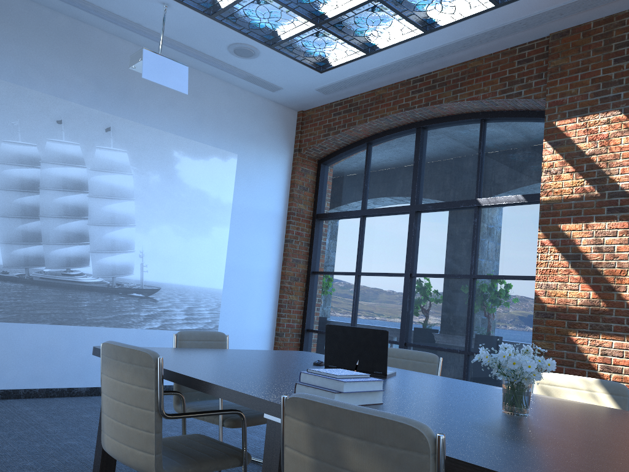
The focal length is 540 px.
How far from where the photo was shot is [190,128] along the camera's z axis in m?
6.76

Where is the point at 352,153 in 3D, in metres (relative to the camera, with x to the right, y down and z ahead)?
(0.54, -1.46, 7.68)

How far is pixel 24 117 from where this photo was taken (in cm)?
549

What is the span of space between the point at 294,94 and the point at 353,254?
230 cm

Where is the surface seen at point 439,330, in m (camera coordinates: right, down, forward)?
(1.43, 0.83, 6.24)

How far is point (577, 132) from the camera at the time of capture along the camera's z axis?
4.89 m

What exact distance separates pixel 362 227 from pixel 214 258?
2011 millimetres

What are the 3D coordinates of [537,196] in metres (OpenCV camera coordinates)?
(2.26, -0.62, 5.53)

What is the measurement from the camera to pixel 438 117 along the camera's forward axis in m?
6.55

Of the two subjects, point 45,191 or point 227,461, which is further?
point 45,191

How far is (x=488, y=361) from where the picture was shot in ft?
7.69

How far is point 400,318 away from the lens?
6.67 metres

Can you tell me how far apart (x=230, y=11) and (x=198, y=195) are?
89.6 inches

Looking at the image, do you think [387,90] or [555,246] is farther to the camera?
[387,90]

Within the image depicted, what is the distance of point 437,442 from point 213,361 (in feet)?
6.89

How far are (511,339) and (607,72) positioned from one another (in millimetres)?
2653

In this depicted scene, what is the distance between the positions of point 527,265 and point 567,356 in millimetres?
1169

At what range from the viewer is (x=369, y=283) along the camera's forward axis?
280 inches

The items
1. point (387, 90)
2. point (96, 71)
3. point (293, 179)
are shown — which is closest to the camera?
point (96, 71)

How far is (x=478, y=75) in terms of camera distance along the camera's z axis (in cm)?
578

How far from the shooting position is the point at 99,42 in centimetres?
600

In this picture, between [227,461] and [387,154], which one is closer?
[227,461]

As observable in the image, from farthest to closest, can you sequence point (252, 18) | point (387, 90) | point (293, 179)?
point (293, 179)
point (387, 90)
point (252, 18)
